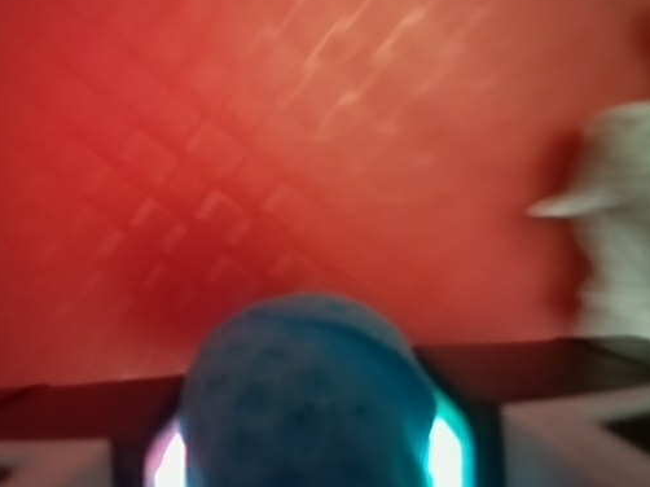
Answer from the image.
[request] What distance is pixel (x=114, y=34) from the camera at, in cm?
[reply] 9.1
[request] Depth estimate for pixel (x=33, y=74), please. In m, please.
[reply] 0.091
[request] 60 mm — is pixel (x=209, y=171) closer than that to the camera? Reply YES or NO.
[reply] NO
